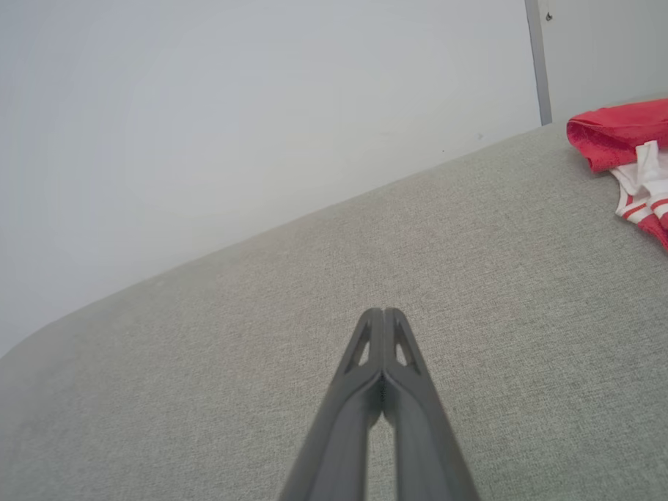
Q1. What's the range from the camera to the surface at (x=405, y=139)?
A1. 59.7 cm

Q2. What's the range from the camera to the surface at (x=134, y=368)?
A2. 33.8 cm

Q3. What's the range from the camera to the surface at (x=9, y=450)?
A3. 33.8 cm

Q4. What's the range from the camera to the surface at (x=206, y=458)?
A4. 22.3 cm

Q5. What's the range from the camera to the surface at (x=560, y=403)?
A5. 15.3 cm

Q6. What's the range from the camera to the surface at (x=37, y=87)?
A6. 59.0 cm

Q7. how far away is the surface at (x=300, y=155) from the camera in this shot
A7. 62.4 cm

